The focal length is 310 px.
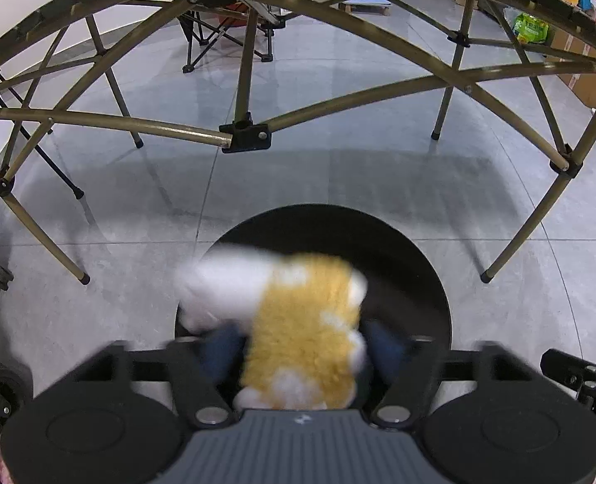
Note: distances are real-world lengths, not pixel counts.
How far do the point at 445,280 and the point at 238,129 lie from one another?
1.478 feet

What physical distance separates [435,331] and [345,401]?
153 mm

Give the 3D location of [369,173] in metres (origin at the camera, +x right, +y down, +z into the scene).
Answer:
(0.160, -0.155, 0.674)

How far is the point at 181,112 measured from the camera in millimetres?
845

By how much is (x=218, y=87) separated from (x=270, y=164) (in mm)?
451

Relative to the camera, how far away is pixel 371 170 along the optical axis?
680mm

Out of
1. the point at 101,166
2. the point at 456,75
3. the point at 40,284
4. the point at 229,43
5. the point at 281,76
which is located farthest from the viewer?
the point at 229,43

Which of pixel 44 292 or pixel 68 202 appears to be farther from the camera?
pixel 68 202

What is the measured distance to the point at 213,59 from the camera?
1.06 m

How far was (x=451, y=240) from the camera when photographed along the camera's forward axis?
574 mm

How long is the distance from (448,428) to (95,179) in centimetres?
91.2

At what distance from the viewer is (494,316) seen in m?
0.48

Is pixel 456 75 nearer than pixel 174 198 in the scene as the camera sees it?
Yes

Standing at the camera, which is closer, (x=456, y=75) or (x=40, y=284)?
(x=456, y=75)

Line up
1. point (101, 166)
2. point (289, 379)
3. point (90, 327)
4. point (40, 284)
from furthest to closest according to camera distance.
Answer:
point (101, 166) → point (40, 284) → point (90, 327) → point (289, 379)

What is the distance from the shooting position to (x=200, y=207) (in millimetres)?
636

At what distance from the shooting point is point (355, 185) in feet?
2.15

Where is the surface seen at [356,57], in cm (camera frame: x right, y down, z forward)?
(22.0, -70.6, 102.4)

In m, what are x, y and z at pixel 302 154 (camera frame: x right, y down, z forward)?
(0.011, -0.207, 0.713)

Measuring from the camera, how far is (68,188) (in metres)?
0.70

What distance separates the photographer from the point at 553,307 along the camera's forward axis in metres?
0.48

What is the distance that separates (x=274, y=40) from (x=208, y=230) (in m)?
1.00

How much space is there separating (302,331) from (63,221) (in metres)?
0.82
